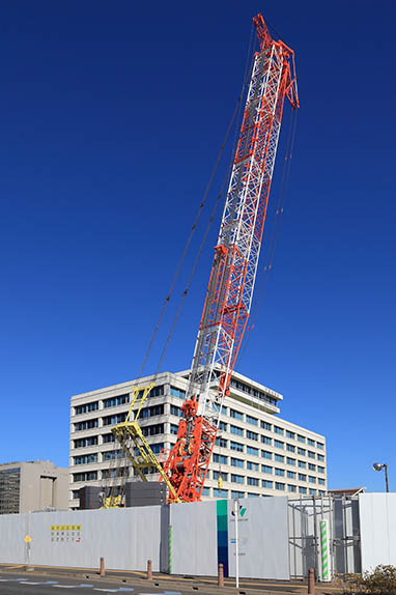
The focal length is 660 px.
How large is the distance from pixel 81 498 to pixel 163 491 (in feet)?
34.2

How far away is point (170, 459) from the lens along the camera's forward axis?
61860 millimetres

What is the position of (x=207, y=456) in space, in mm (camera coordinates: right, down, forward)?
(926, 14939, 62038)

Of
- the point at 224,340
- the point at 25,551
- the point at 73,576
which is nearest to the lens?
the point at 73,576

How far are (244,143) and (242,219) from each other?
24.2 ft

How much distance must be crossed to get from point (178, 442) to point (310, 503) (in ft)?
114

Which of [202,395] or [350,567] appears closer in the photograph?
[350,567]

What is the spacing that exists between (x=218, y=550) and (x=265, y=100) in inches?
1741

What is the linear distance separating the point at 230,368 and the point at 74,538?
26.0 meters

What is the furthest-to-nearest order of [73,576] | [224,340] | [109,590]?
[224,340] → [73,576] → [109,590]

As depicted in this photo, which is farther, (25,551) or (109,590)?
(25,551)

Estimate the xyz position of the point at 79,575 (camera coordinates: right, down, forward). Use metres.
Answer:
(-5.67, 13.31, 31.57)

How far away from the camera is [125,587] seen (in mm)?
27323

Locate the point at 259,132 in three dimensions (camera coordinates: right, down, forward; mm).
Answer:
(5743, -15389, 61730)

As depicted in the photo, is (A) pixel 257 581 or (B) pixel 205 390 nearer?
(A) pixel 257 581

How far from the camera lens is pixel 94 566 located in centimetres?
3634

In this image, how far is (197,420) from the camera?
61.3m

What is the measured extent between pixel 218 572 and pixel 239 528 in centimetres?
220

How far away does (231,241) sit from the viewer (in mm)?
61315

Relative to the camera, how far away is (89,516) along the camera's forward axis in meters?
37.0

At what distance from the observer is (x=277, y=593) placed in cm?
2286

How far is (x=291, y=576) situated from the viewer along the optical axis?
89.4 ft

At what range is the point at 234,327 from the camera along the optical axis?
59.9 m
